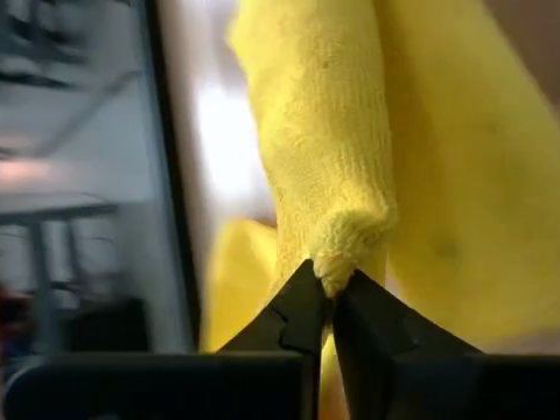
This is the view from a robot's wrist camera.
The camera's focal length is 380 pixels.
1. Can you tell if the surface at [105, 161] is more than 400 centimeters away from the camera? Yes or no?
No
